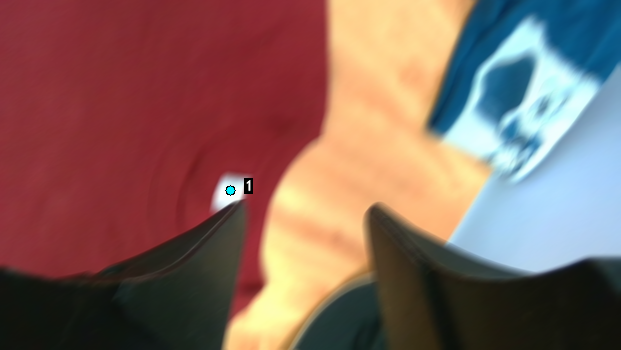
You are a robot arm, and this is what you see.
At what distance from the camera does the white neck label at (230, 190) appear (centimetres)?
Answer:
25.1 cm.
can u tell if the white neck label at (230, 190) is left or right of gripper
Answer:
Left.
